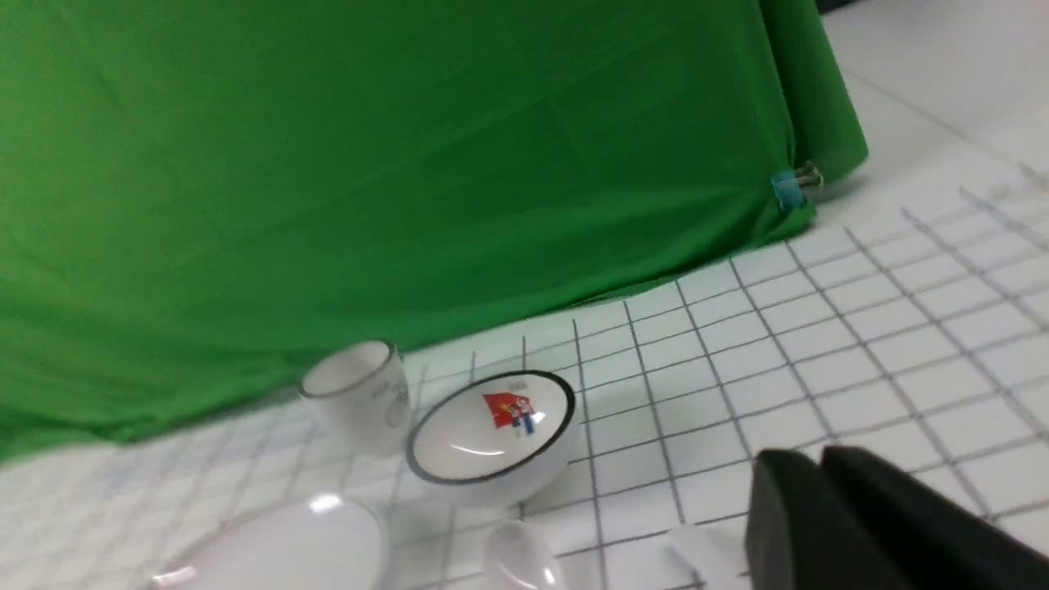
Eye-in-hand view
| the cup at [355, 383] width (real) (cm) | 6.9 |
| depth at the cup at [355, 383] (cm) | 53.0 |
